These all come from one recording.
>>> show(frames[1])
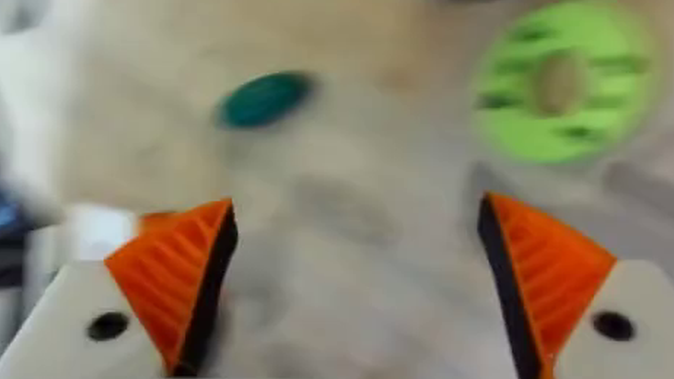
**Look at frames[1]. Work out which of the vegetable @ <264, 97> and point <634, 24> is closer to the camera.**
Point <634, 24>

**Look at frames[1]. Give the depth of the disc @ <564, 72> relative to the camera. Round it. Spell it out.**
Twelve inches

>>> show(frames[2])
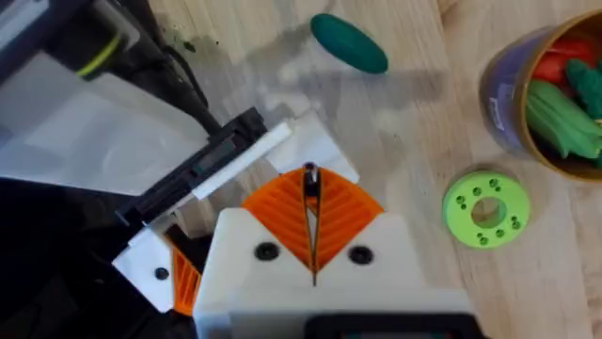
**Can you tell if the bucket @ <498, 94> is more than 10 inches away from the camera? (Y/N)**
Y

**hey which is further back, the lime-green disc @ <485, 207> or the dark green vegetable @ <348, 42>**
The lime-green disc

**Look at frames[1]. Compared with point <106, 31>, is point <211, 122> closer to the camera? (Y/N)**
Y

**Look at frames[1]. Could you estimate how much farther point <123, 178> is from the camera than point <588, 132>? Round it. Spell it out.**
Twelve inches

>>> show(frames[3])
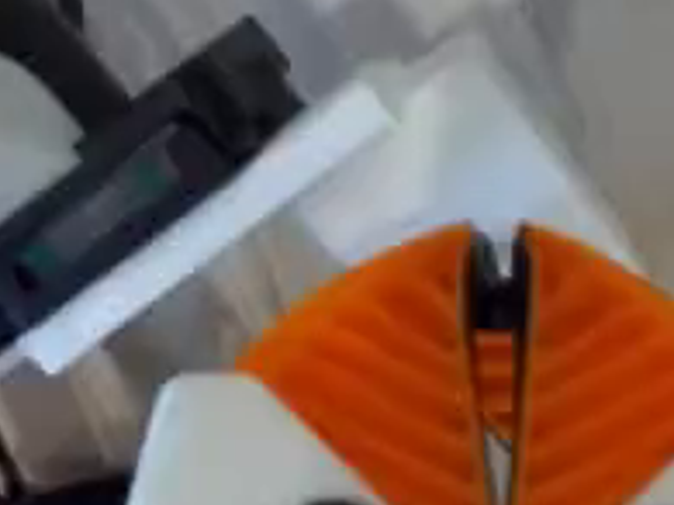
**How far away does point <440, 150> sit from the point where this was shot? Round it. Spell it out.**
Eight inches

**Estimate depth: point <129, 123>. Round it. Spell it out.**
Eight inches

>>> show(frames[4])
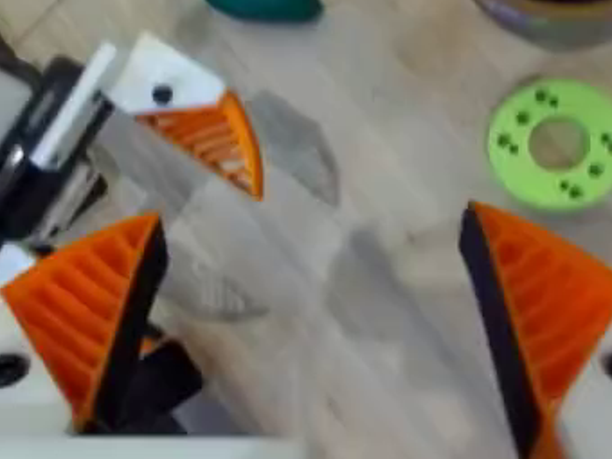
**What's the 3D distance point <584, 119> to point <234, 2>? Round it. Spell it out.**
Ten inches

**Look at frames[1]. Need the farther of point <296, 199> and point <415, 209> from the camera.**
Point <296, 199>

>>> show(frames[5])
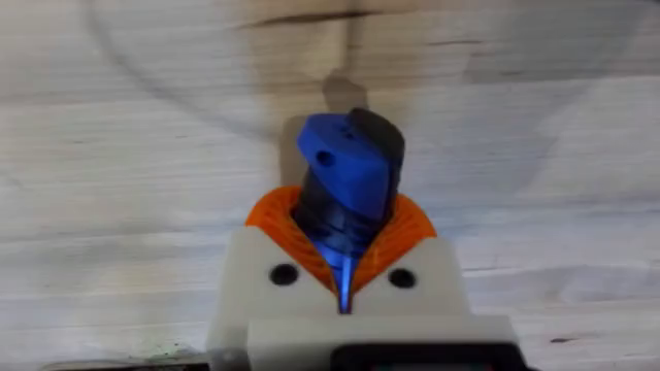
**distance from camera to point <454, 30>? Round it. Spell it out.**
Seven inches

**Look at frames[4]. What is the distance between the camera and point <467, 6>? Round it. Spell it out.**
Eighteen inches

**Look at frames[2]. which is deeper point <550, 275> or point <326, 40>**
Point <550, 275>

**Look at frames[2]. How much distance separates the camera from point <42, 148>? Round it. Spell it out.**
Five inches

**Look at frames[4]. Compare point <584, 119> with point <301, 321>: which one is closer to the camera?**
Point <584, 119>

